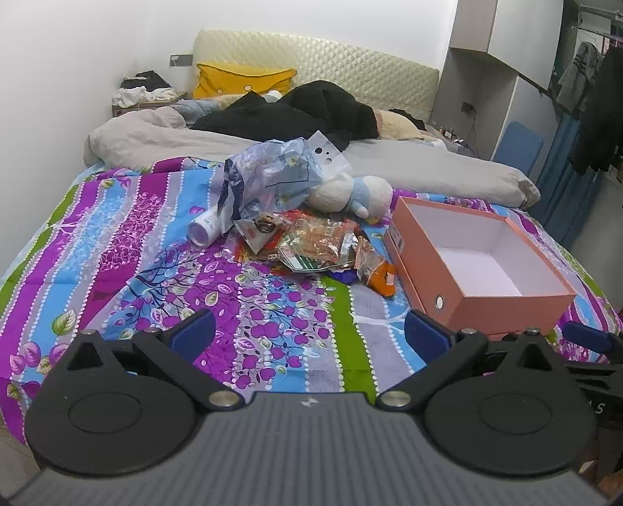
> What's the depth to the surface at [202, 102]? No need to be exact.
Its depth is about 1066 mm.
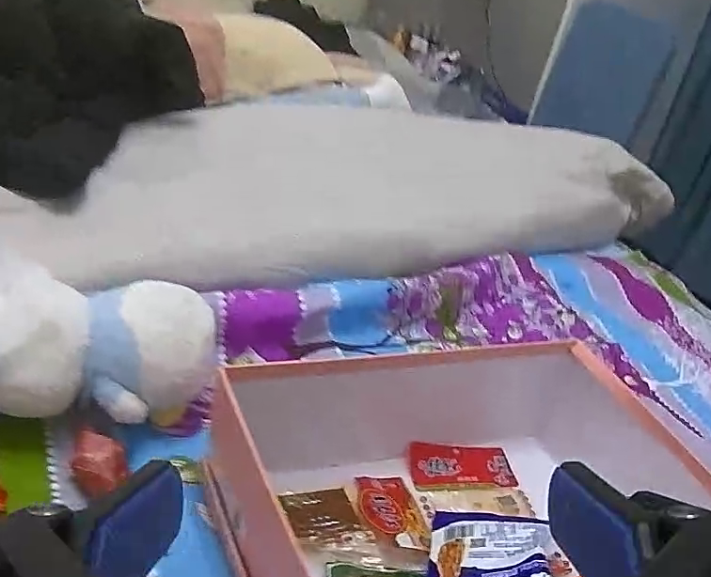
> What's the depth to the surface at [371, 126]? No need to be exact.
Its depth is about 1088 mm.
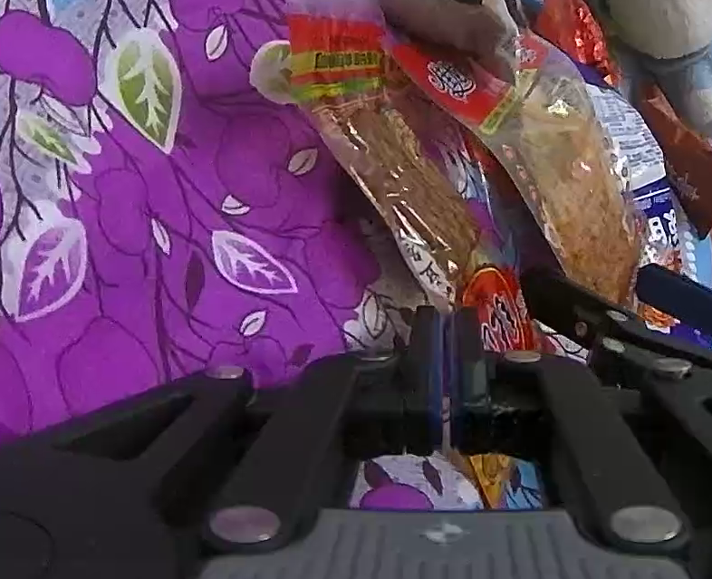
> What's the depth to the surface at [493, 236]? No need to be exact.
Its depth is about 222 mm.
